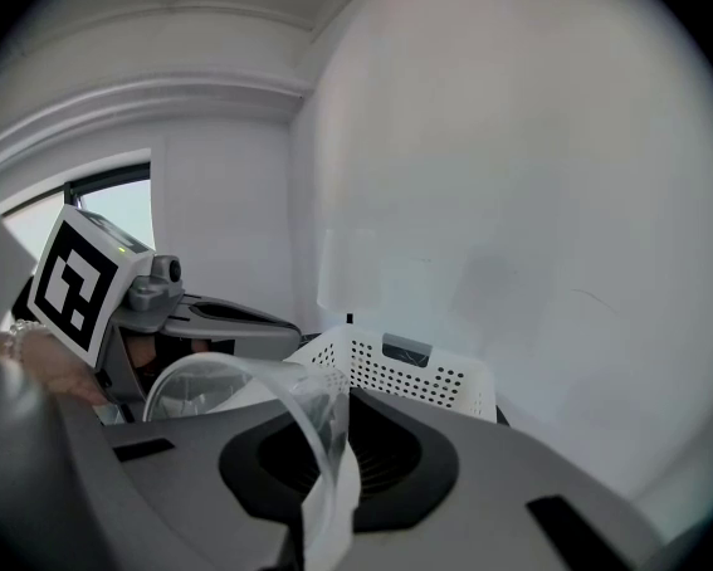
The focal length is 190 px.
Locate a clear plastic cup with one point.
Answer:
(242, 384)

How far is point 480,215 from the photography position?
41.6 cm

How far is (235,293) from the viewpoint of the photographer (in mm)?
1446

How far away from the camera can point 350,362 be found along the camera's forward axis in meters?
0.344

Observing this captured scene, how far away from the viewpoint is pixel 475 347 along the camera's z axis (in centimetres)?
46.8

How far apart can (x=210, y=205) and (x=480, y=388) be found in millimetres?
1761

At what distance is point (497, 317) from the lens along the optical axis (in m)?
0.417

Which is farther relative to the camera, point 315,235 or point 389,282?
point 315,235

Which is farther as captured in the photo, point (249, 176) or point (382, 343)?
point (249, 176)

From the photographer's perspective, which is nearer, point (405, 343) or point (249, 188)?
point (405, 343)

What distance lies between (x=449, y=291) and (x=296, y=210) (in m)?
1.264

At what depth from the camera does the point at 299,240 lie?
1392mm

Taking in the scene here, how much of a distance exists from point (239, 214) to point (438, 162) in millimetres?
1446

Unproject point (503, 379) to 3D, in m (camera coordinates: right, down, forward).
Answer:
(0.395, 0.242, 0.401)

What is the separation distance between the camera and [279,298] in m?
1.687

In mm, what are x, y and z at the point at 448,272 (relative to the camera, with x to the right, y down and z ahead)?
(262, -40, 515)

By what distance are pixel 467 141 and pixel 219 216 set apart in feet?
5.208

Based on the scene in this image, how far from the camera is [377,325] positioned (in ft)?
2.614
